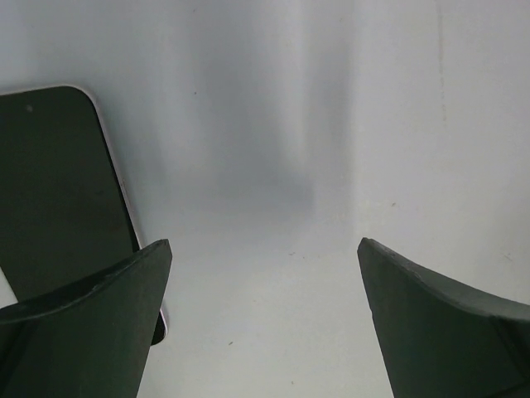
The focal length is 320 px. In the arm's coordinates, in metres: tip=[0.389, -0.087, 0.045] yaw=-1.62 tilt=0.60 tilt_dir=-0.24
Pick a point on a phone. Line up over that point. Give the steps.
Phone: at (67, 221)
Going straight down, the gripper lands at: (257, 216)
Gap right in the picture ≈ -0.097 m
Gap up in the picture ≈ 0.003 m
Picture right, in the arm's axes = (cos(yaw), sin(yaw)) = (cos(-1.62), sin(-1.62)) = (-0.049, -0.999)
Picture up, in the arm's axes = (-sin(yaw), cos(yaw)) = (0.999, -0.049)
Move = gap right × picture right + gap up × picture up = -0.097 × (-0.049, -0.999) + 0.003 × (0.999, -0.049) = (0.008, 0.097) m
Target = tip + move = (0.389, -0.087) + (0.008, 0.097) = (0.397, 0.010) m
Length of the move = √(0.008² + 0.097²) = 0.097 m
Already lined up (within 0.02 m)? 0.097 ≥ 0.02, so no
